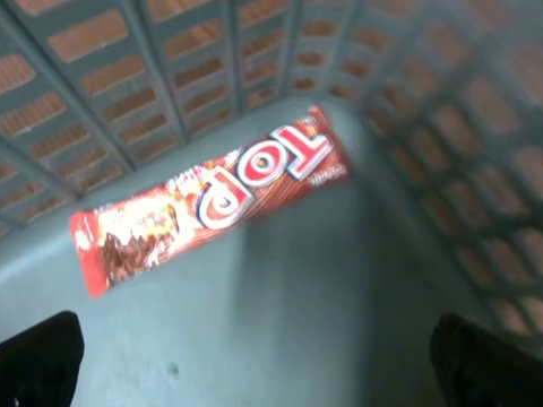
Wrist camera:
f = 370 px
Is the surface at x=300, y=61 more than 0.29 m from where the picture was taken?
No
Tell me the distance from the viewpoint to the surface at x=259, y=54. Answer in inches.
Roughly 7.2 in.
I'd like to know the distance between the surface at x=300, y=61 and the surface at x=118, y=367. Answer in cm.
It's about 20.1 cm.
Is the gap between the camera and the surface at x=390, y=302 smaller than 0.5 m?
Yes
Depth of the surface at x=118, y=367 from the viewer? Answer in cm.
It's 20.6 cm away.
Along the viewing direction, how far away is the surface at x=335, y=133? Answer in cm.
About 23.5 cm.
